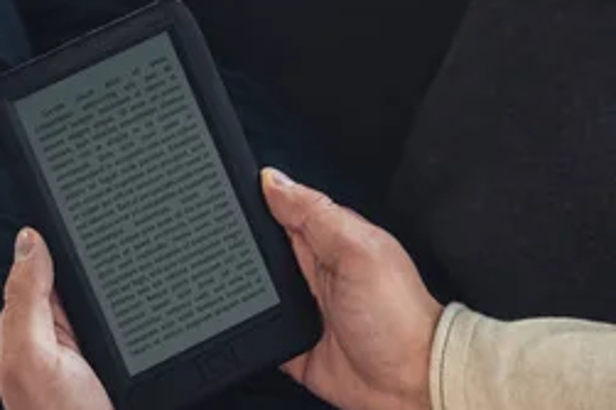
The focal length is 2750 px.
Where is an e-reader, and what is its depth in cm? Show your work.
Position in the image: (150, 212)
Endpoints: (87, 35), (219, 389)
Apparent size = √((219 − 87)² + (389 − 35)²) = 378 px
Real size ≈ 16.0 cm
Depth = focal length × real size / apparent size = 2750 × 16.0 / 378 = 116.4 cm
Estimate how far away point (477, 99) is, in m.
1.199
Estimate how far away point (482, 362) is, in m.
1.106
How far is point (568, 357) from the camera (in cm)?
107.5
